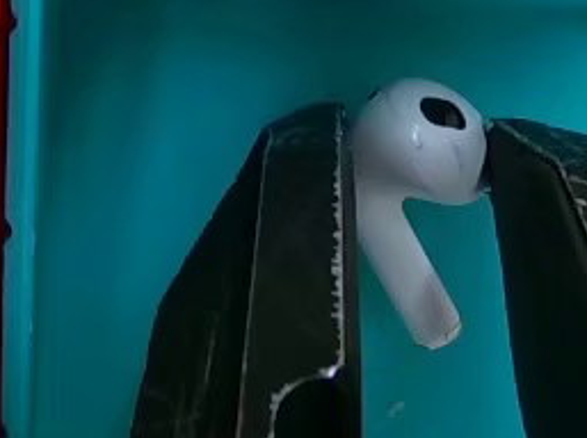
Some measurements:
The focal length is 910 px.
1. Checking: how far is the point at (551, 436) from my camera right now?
3.0 in.
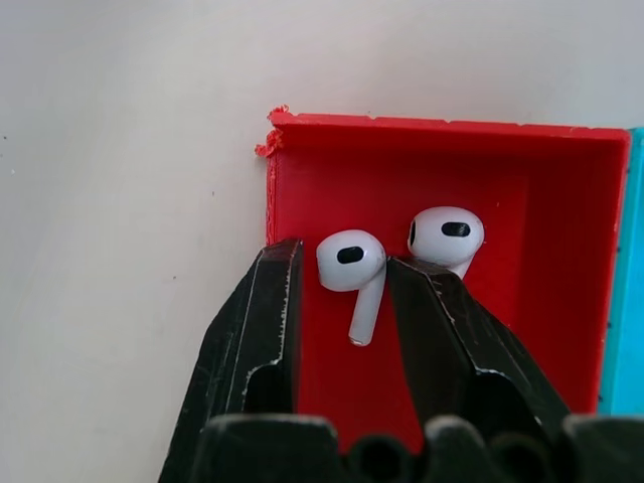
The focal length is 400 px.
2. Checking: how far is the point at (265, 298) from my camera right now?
2.7 in.
